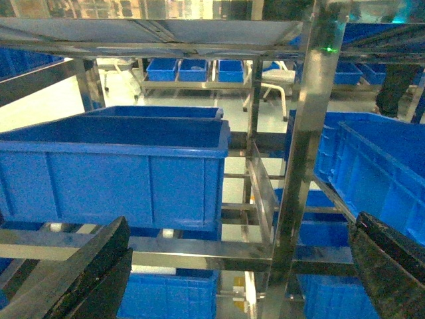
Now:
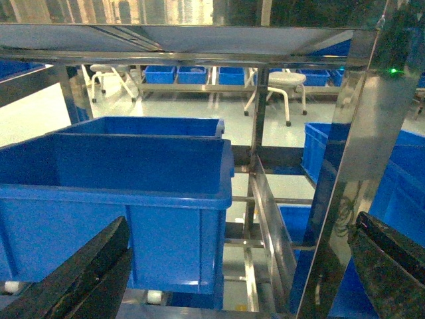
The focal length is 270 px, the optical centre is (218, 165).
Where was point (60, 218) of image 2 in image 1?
[96, 168]
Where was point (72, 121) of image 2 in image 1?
[88, 110]
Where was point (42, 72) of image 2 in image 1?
[62, 65]
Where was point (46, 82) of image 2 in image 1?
[66, 74]
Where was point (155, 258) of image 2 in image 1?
[168, 200]
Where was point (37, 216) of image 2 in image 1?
[78, 167]
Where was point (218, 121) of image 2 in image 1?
[217, 109]
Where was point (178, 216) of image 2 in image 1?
[187, 164]
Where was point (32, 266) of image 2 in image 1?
[71, 210]
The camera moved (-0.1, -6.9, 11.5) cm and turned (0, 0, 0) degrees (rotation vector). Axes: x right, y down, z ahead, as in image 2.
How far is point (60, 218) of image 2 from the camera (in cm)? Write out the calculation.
Match in image 1: (96, 168)
Lens distortion: small
Without the rotation = (96, 168) rotated by (0, 0, 0) degrees = (96, 168)
Parallax in y = 168 - 218 = -50 px
Pixels from centre = 168 - 165 = 3 px
Depth = (focal length * move down - pixels from centre * move ahead) / parallax = (270 * (-6.9) - 3 * 11.5) / (-50) = (-1863 - 34.5) / (-50) = -1897.5 / (-50) = 38.0 cm
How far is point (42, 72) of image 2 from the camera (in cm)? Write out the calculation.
Match in image 1: (62, 65)
Lens distortion: small
Without the rotation = (62, 65) rotated by (0, 0, 0) degrees = (62, 65)
Parallax in x = 62 - 42 = 20 px
Pixels from centre = 62 - 218 = -156 px
Depth = (focal length * move right - pixels from centre * move ahead) / parallax = (270 * (-0.1) - (-156) * 11.5) / 20 = (-27 - (-1794)) / 20 = 1767 / 20 = 88.3 cm
